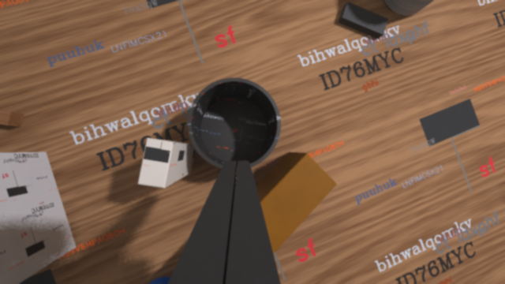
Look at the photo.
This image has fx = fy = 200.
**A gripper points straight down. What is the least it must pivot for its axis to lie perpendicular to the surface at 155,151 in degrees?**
0°.

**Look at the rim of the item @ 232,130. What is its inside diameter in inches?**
3.4 inches.

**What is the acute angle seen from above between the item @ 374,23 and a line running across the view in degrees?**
19°.

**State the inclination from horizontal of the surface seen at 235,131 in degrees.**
0°.

